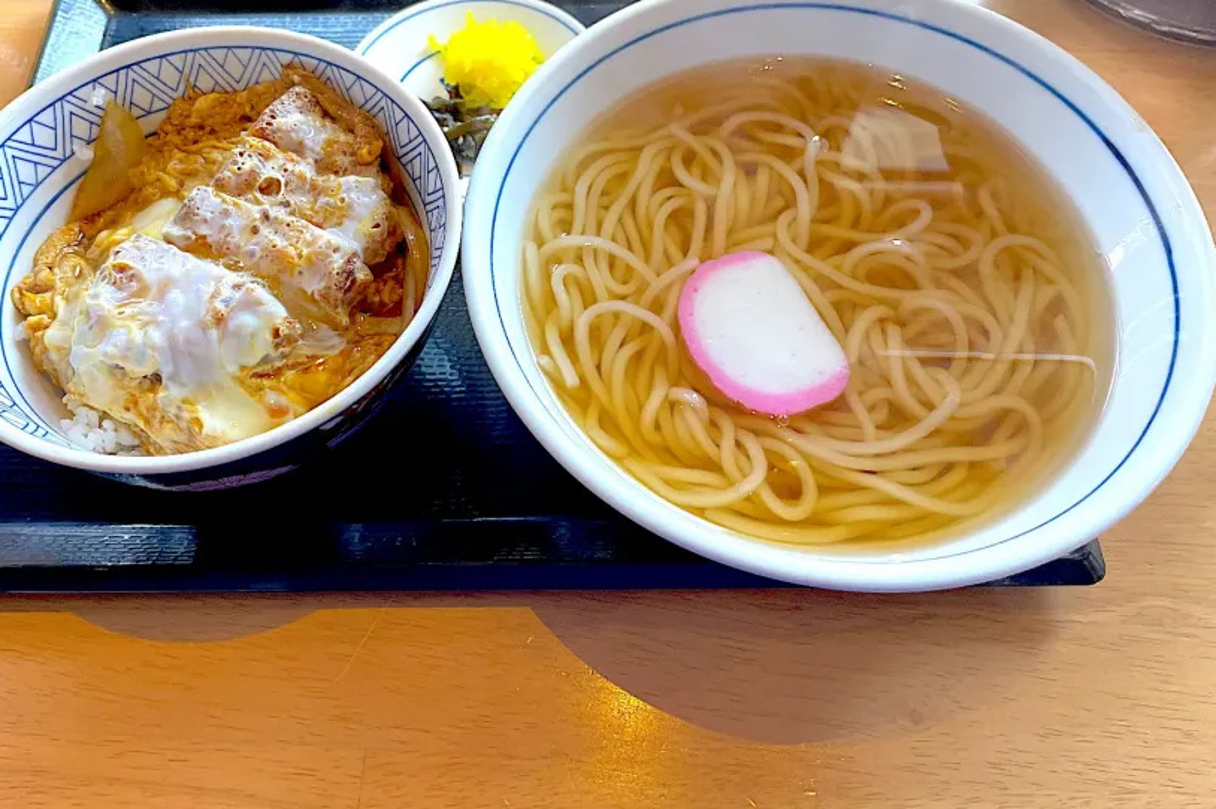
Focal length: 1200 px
The actual distance between the spot at 1113,651 and the pink-edged fish cake slice at 761,336 is close to 12.3 centimetres.
The black lacquer tray at 417,441 lies at a distance from the katsudon rice bowl at 188,255 of about 8.4 centimetres.
The camera sees the pink-edged fish cake slice at a depth of 34.9 centimetres.
